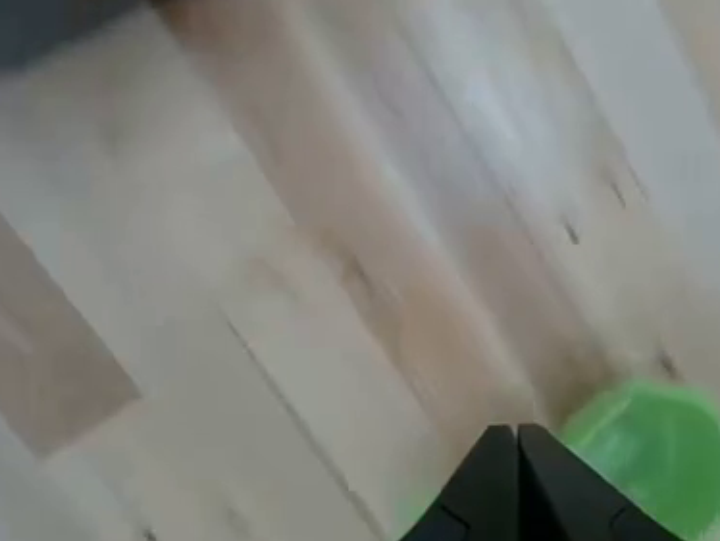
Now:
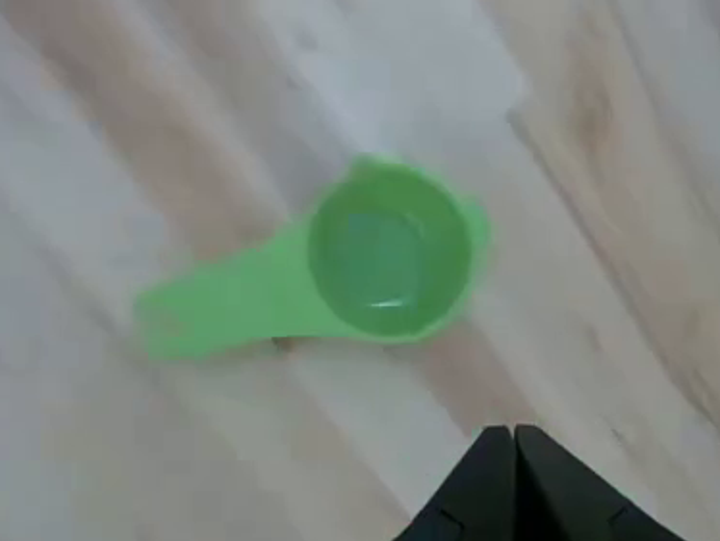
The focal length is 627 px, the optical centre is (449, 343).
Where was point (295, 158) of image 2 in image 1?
[549, 349]
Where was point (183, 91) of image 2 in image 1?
[451, 285]
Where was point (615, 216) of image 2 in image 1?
out of view
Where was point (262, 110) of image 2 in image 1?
[523, 302]
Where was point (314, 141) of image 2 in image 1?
[569, 332]
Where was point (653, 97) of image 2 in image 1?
out of view
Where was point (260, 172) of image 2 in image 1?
[515, 363]
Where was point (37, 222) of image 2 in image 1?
[308, 413]
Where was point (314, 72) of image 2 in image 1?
[576, 262]
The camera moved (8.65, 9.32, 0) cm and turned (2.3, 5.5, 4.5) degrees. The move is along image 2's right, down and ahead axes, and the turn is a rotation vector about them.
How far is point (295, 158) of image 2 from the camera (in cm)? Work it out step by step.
Same point in image 1: (549, 349)
Lens distortion: small
With the camera's turn undone = (549, 349) rotated by (-2.3, -5.5, -4.5) degrees = (489, 369)
Parallax in y = 369 - 158 = 211 px
Pixels from centre = 369 - 343 = 26 px
Depth = (focal length × move down - pixels from centre × move ahead) / parallax = (627 × 9.32 - 26 × 0) / 211 = (5843.64 - 0) / 211 = 5843.64 / 211 = 27.7 cm
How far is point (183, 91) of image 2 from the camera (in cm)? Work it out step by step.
Same point in image 1: (451, 285)
Lens distortion: small
With the camera's turn undone = (451, 285) rotated by (-2.3, -5.5, -4.5) degrees = (387, 312)
Parallax in y = 312 - 91 = 221 px
Pixels from centre = 312 - 343 = -31 px
Depth = (focal length × move down - pixels from centre × move ahead) / parallax = (627 × 9.32 - (-31) × 0) / 221 = (5843.64 - 0) / 221 = 5843.64 / 221 = 26.4 cm
